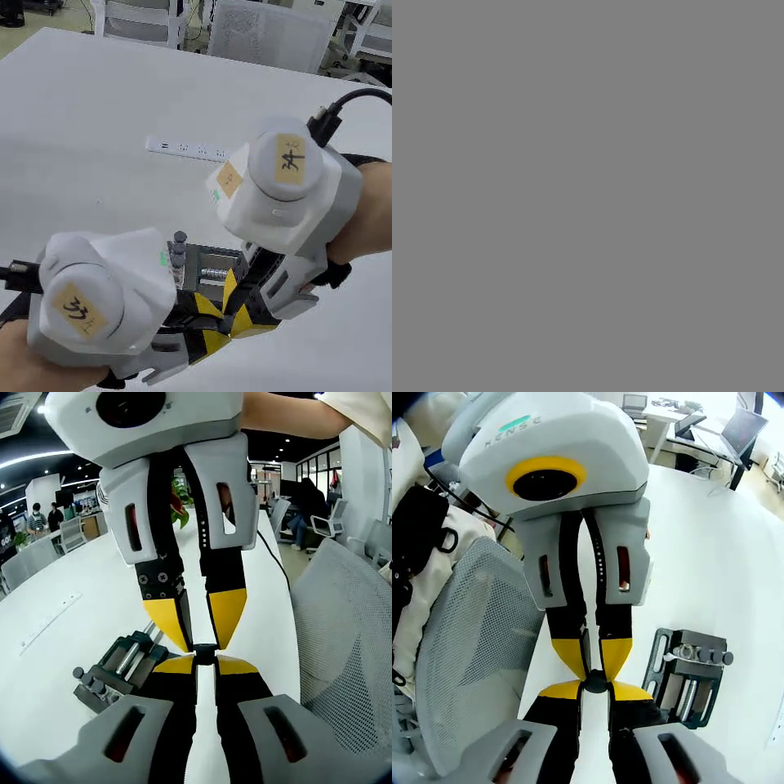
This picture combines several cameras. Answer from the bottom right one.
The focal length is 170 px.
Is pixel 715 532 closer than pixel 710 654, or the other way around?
pixel 710 654

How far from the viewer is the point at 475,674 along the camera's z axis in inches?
9.36

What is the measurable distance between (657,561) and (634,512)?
0.766ft

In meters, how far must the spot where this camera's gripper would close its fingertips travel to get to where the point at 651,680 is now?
0.150

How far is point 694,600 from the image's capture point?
26.0 centimetres

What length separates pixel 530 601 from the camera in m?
0.299

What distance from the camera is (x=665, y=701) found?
187 mm

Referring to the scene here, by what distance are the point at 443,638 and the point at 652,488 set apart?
0.544 metres

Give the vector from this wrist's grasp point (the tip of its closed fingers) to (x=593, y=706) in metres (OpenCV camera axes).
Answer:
(0.002, 0.112, 0.102)

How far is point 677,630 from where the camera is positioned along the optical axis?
225 millimetres

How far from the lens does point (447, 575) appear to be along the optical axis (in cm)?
17.7

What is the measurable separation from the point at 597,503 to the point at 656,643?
0.228 meters

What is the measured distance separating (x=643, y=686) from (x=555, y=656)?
148 mm

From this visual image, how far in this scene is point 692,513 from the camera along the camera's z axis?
33.0cm

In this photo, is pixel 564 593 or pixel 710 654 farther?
pixel 710 654

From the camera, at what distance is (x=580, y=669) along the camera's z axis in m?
0.116

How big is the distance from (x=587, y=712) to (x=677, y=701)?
0.138 meters

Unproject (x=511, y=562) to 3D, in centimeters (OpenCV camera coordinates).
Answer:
(-12.0, -4.2, 25.2)

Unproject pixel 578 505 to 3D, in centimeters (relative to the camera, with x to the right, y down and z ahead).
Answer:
(-0.5, -4.3, 8.2)

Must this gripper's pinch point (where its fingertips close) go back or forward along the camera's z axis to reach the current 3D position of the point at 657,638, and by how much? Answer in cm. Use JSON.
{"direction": "forward", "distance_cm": 12.2}

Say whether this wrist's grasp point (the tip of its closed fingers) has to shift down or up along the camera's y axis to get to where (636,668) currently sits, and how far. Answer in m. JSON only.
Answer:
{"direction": "down", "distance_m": 0.052}

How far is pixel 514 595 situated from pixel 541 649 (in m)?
0.102

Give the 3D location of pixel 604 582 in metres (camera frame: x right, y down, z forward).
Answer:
(0.010, -0.003, 0.104)

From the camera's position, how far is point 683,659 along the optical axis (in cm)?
19.0

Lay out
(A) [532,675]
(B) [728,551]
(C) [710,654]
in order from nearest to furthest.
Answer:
(C) [710,654] < (A) [532,675] < (B) [728,551]

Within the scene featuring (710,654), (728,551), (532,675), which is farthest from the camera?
(728,551)
